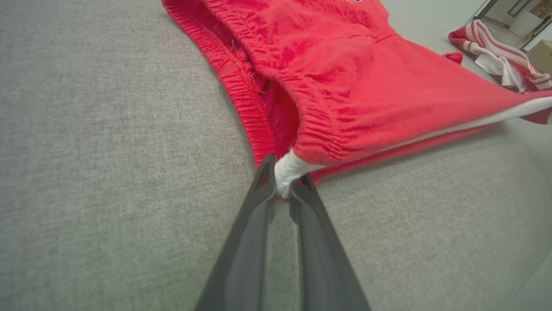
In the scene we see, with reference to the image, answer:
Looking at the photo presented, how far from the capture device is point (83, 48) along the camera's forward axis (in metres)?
0.120

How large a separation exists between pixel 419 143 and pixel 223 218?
0.147 meters

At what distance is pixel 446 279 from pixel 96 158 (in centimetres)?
19.1

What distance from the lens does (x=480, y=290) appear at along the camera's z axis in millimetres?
119

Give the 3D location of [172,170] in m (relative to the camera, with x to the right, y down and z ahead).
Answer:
(-0.048, 0.009, 0.098)

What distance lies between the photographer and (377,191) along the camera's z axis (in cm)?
12.7

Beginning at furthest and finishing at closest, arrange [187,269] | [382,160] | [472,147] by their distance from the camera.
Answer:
[472,147] > [382,160] > [187,269]

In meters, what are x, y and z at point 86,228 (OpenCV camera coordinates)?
(-0.072, 0.030, 0.078)

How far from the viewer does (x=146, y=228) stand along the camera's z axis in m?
0.084

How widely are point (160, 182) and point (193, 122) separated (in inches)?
1.44

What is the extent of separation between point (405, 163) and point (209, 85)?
0.465 feet

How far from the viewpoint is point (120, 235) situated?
8.0 cm

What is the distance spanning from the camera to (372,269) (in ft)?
0.341

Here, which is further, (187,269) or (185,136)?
(185,136)

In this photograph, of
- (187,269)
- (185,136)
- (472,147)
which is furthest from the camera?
(472,147)

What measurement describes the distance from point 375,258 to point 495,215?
0.414ft

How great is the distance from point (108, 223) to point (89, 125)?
4.9cm

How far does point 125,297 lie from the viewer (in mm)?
72

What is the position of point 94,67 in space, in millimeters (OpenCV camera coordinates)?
(-103, -47, 115)

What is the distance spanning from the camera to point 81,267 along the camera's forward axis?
0.072m

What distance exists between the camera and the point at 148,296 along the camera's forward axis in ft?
0.243

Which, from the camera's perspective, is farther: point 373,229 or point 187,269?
point 373,229

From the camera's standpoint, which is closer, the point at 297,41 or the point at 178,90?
the point at 178,90
